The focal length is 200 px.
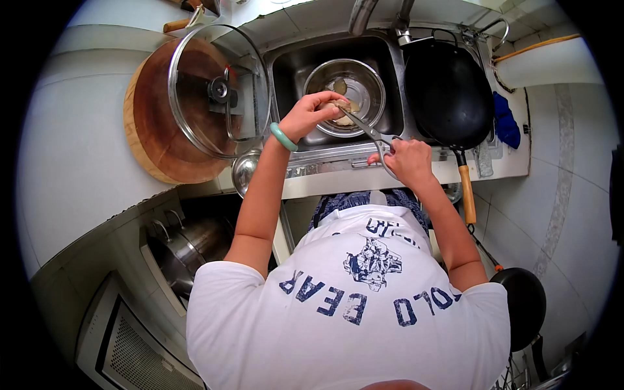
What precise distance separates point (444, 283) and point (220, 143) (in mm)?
560

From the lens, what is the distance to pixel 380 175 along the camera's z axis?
580 mm

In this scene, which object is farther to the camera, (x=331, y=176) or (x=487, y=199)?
(x=487, y=199)

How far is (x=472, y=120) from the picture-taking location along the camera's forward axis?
1.563 feet

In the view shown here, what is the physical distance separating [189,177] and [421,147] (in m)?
0.488

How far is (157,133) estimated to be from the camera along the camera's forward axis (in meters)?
0.274

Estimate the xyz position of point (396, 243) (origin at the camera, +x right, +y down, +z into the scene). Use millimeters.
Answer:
(114, 74, 281)

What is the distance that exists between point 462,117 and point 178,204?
122.0 cm

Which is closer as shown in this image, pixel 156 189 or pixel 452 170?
pixel 156 189

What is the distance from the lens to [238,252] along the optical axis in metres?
0.340

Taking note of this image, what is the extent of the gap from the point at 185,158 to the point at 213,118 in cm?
13.9

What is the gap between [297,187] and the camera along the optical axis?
0.617 metres

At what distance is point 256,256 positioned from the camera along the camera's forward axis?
0.360m

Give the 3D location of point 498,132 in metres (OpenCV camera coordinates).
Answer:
(0.583, -0.204, 0.433)

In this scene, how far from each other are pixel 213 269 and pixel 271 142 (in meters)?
0.224

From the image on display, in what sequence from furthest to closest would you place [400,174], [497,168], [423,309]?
1. [497,168]
2. [400,174]
3. [423,309]

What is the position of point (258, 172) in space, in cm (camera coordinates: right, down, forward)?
(-11.2, -4.0, 34.2)

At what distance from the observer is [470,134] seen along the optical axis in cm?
45.2

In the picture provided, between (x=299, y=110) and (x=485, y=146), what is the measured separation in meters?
0.572

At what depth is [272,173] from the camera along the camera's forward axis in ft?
1.120

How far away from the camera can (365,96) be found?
0.655 metres

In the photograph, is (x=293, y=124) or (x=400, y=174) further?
(x=400, y=174)

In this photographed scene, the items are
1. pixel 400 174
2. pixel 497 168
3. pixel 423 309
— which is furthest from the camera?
pixel 497 168
